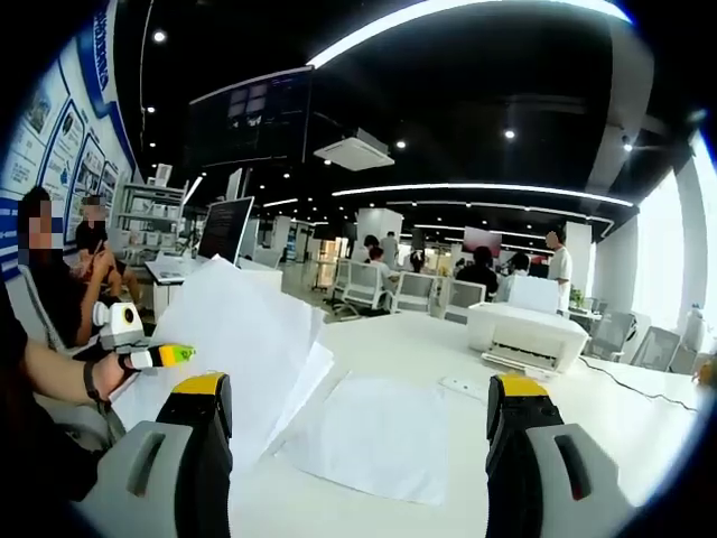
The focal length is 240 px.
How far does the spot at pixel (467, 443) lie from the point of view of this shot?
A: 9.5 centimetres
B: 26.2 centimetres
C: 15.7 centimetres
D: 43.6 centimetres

B

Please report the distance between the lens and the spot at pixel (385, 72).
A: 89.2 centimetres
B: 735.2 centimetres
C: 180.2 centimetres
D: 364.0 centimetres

C

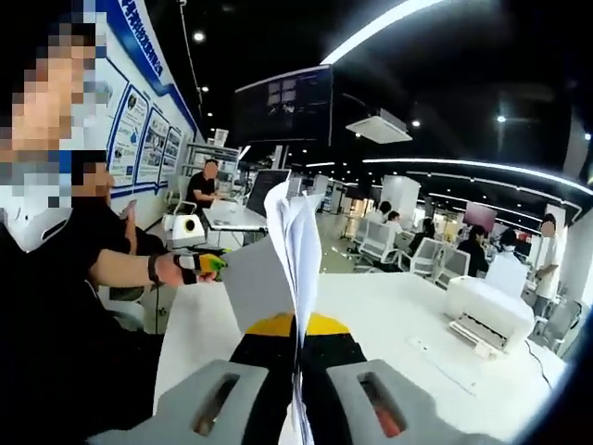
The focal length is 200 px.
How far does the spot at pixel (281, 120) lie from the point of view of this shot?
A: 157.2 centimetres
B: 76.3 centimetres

B

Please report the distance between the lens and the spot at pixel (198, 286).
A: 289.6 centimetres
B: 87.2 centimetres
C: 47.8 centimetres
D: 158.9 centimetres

C

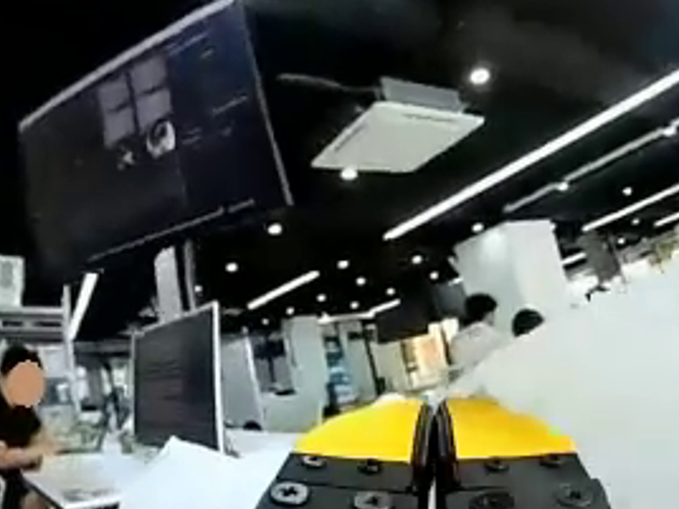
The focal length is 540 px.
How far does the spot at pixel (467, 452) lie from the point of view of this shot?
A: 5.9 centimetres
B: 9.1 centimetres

B

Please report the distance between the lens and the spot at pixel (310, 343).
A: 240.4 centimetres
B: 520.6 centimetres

B

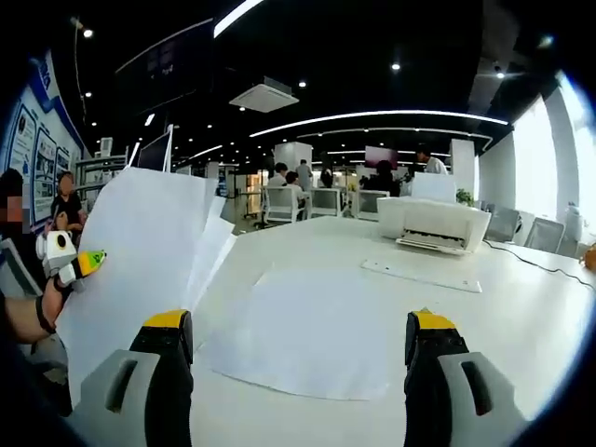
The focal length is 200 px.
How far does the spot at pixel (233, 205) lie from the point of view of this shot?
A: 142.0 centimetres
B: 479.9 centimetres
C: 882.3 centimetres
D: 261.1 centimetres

B

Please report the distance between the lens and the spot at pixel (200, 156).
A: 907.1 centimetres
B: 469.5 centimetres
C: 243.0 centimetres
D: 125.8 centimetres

B

